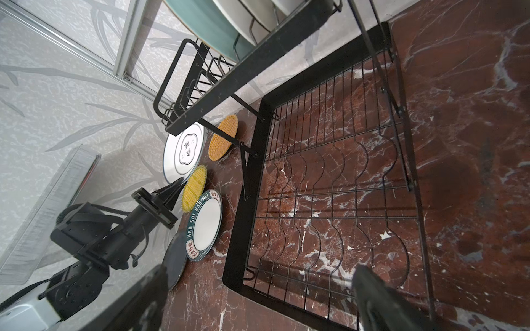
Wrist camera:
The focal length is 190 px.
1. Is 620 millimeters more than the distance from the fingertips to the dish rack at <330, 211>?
yes
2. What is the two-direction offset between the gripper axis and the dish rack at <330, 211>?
119 millimeters to the right / 118 millimeters down
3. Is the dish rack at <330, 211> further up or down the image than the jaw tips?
up
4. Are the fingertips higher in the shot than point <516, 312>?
yes
